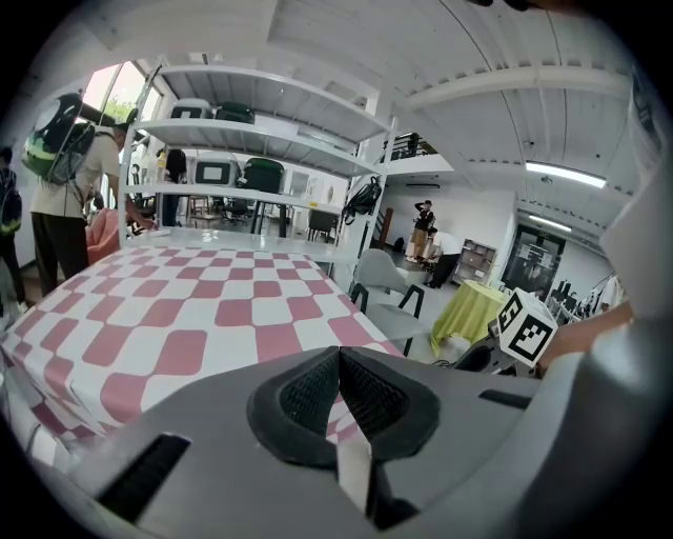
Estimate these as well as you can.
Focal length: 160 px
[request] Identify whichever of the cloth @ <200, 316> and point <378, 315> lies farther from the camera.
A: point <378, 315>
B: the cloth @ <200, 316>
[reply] A
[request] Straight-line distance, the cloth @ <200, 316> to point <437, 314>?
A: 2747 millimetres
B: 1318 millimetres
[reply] A
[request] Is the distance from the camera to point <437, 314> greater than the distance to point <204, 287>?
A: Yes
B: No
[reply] A
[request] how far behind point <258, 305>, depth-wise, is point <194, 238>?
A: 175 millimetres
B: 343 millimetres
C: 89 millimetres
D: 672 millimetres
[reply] D
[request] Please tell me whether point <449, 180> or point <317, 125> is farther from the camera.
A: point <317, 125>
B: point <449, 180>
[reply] B
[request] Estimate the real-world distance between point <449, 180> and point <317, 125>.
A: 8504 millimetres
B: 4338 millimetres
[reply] B
